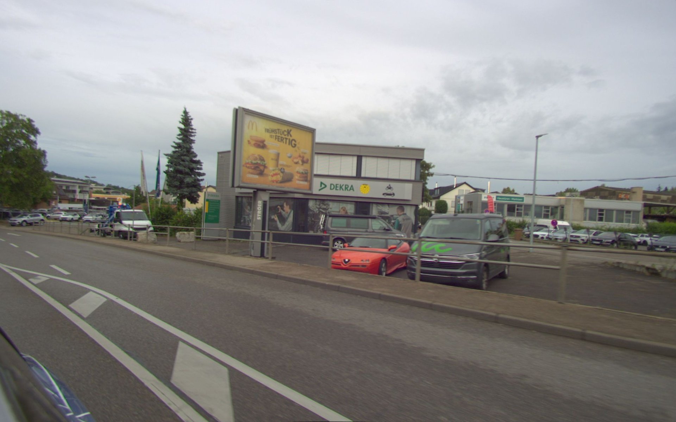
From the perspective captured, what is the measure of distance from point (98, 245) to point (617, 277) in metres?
22.1

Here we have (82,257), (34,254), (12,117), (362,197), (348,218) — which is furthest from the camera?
(12,117)

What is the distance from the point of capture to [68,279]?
27.3 ft

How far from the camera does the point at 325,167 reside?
2217 cm

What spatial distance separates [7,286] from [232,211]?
20.1m

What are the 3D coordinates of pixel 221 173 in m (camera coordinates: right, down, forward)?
(-9.00, -2.88, 28.56)

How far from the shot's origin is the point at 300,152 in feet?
48.6

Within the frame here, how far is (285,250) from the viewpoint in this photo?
1933 centimetres

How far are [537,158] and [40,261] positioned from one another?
2215cm

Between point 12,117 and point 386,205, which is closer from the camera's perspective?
point 386,205

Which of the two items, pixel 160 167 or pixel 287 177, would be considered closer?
pixel 287 177

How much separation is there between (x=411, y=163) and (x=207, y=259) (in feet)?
49.1

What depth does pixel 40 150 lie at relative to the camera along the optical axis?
54.7 m

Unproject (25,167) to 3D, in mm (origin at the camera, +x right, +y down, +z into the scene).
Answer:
(-45714, -6173, 52197)

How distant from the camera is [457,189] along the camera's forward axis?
78238 millimetres

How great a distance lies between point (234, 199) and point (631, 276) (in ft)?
77.1

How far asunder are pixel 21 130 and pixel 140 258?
54594mm

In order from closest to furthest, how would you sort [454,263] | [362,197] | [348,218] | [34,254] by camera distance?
[454,263]
[34,254]
[348,218]
[362,197]

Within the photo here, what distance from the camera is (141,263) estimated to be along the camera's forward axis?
11233 millimetres

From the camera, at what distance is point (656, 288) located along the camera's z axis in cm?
921

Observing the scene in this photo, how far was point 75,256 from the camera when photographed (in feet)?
42.5

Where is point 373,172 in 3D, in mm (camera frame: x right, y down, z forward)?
(2596, -2339, 22318)

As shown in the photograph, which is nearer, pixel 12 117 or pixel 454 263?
pixel 454 263
